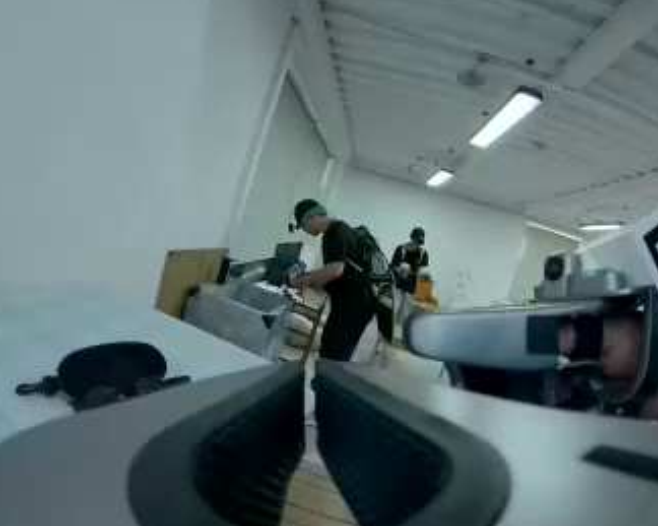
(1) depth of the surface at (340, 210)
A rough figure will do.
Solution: The range from the camera to the surface at (340, 210) is 4.2m.
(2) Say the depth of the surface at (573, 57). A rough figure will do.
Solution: The surface at (573, 57) sits 1.5m from the camera.
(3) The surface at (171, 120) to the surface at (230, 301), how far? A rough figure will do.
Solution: The 3D distance between the surface at (171, 120) and the surface at (230, 301) comes to 0.9m.
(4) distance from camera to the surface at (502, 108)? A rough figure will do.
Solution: The range from the camera to the surface at (502, 108) is 2.0m.
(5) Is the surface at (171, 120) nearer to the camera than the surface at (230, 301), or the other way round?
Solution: For the surface at (230, 301) versus the surface at (171, 120), closer to the camera is the surface at (171, 120).
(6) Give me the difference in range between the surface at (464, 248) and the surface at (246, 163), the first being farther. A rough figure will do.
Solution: The range offset of the surface at (464, 248) beyond the surface at (246, 163) is 2.5m.
